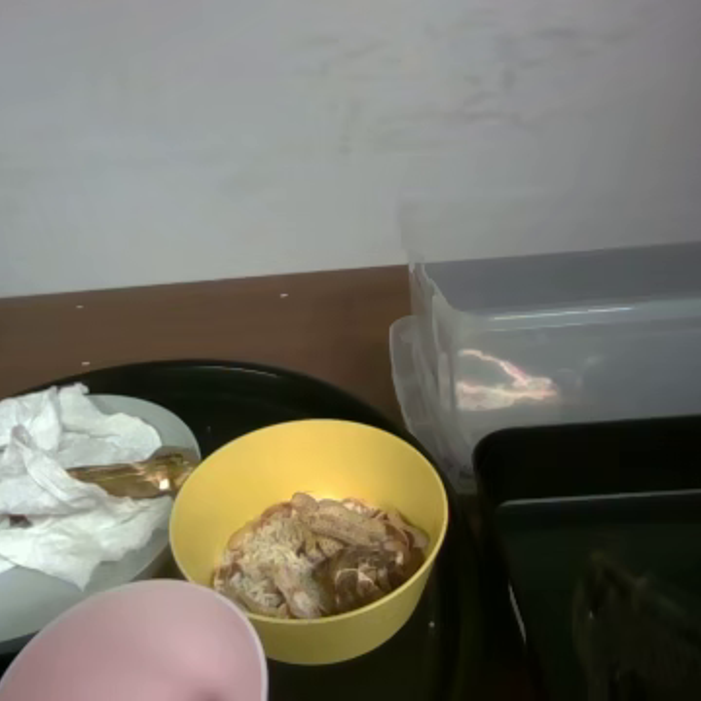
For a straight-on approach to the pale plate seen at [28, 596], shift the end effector 5 inches to the left and 7 inches down.
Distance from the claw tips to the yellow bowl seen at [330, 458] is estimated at 9 inches.
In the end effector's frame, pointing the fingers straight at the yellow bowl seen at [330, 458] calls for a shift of 1 inch to the right and 5 inches down.
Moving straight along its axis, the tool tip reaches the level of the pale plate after 6 inches.
